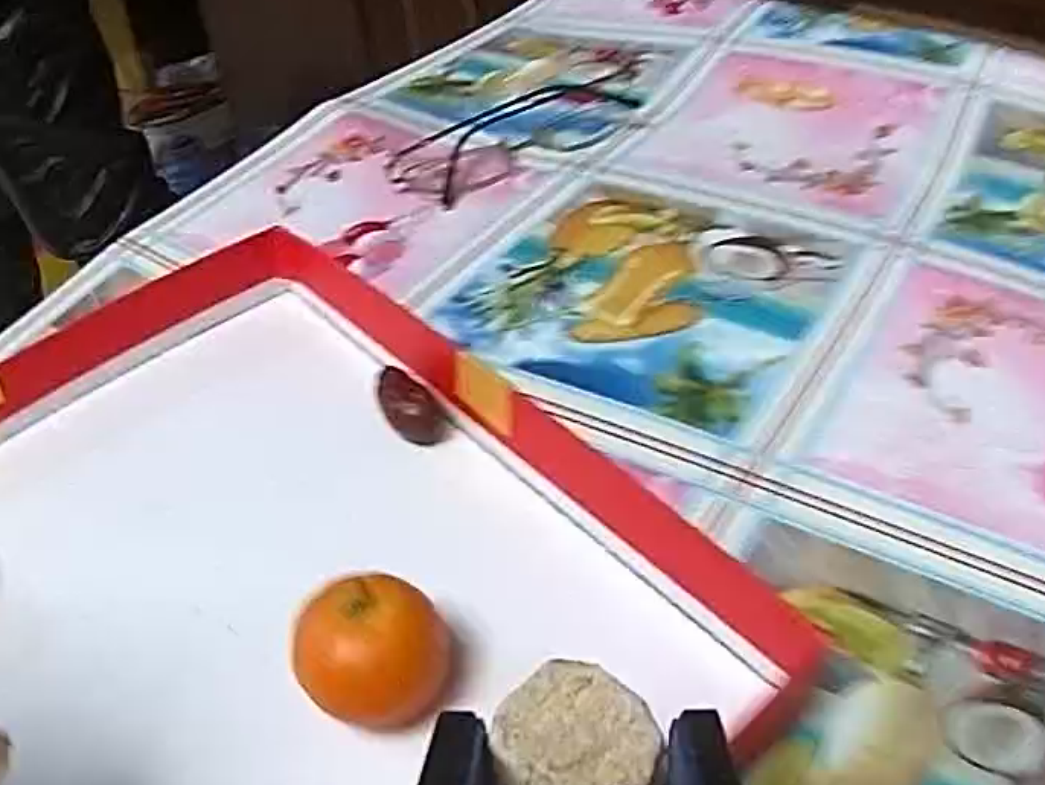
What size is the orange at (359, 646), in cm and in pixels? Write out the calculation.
Physical size: about 3.5 cm
Edge pixels: (295, 630), (448, 668)
Size in pixels = sqrt((448 - 295)^2 + (668 - 630)^2) = 158 px
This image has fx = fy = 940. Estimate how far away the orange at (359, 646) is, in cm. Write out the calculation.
Depth = focal length * physical size / size in pixels = 940 * 3.5 / 158 = 20.8 cm
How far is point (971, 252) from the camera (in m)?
0.334
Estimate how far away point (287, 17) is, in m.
1.367
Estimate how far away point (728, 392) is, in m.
0.286
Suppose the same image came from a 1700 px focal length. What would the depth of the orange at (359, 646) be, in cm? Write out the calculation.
Depth = focal length * physical size / size in pixels = 1700 * 3.5 / 158 = 37.7 cm
